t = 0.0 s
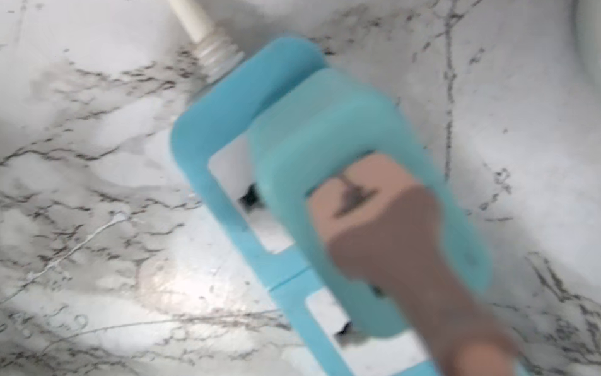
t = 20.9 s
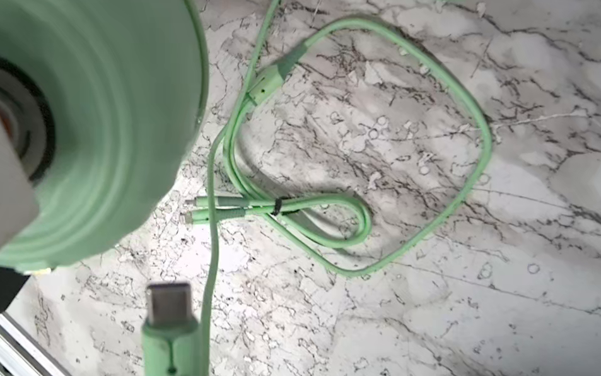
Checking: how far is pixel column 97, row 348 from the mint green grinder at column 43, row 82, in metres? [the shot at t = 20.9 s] 0.288
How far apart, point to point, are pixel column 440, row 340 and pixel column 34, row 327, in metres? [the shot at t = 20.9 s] 0.290
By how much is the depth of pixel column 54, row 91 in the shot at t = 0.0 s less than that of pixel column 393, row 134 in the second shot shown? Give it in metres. 0.128
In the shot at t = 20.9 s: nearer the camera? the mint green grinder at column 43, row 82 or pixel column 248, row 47 mint green grinder at column 43, row 82
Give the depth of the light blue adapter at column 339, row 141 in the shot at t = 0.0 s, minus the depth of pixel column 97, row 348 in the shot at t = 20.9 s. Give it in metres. -0.233
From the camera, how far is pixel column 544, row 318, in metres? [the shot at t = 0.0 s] 0.179
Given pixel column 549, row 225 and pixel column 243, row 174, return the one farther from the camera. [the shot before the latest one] pixel column 549, row 225
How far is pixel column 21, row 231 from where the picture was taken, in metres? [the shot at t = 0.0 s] 0.152
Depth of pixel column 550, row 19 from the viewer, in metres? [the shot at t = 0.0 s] 0.147
